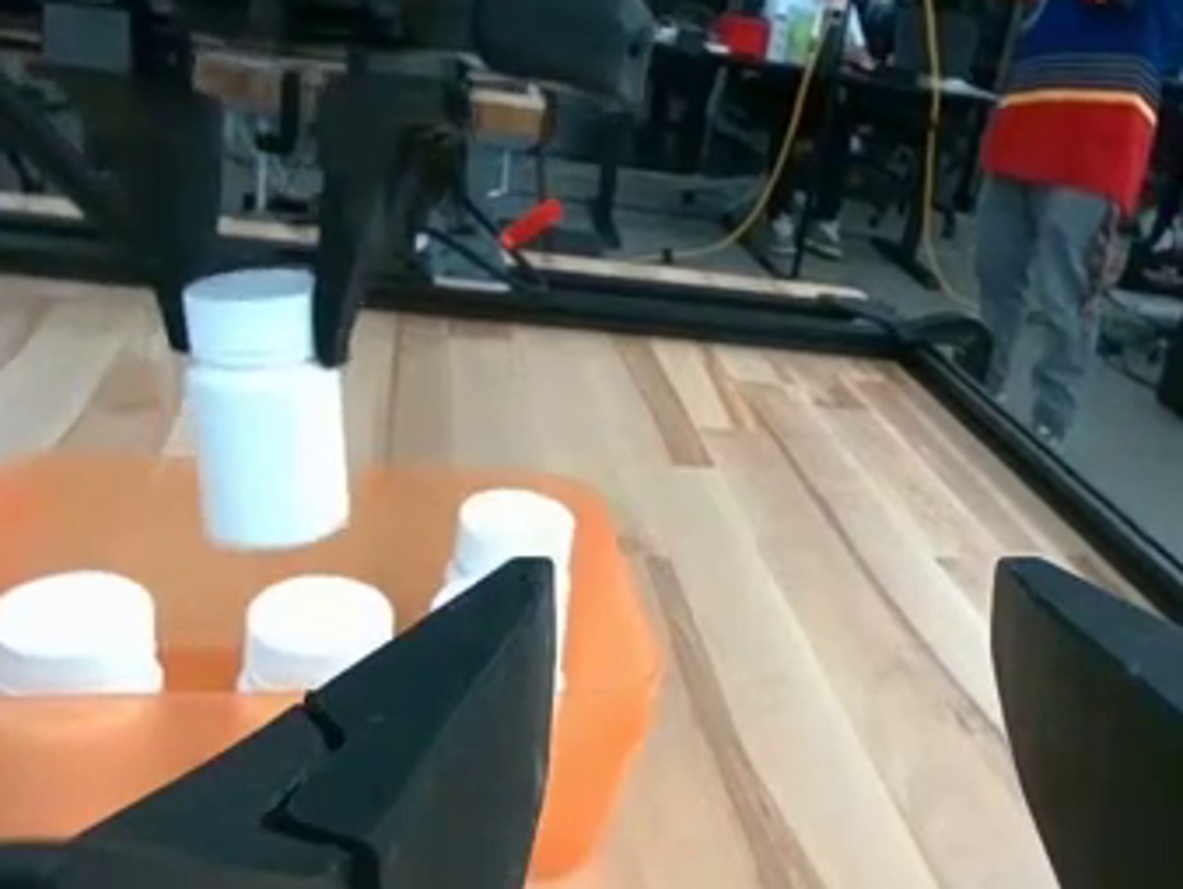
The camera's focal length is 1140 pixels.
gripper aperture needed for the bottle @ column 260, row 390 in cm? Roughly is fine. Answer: 4 cm
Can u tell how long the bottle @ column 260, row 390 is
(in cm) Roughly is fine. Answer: 8 cm
